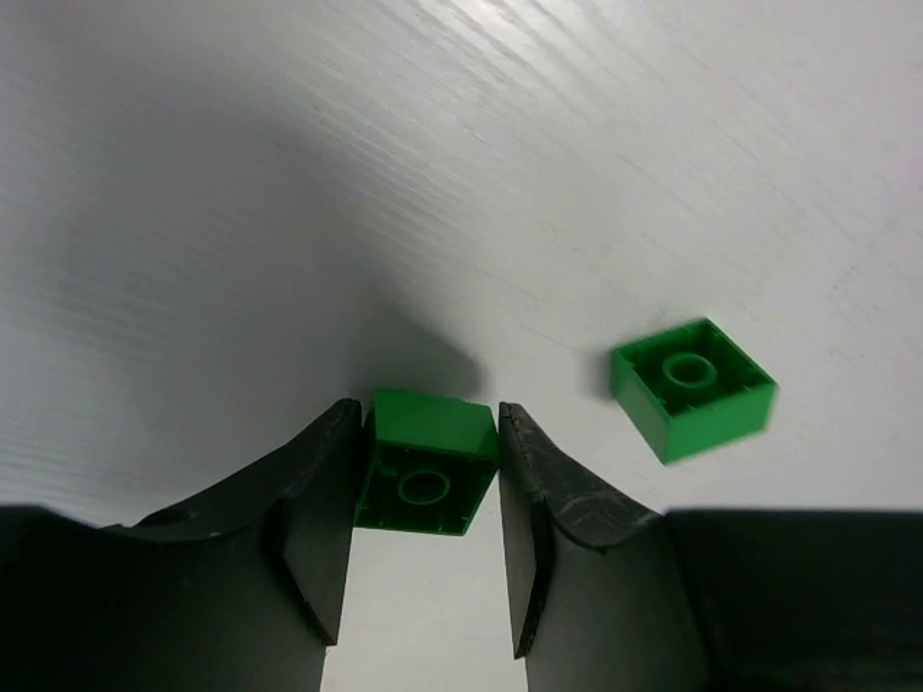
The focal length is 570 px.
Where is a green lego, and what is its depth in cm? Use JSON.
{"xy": [690, 389], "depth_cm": 15.1}
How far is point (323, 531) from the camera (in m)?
0.10
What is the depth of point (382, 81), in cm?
10.6
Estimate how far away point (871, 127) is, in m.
0.14
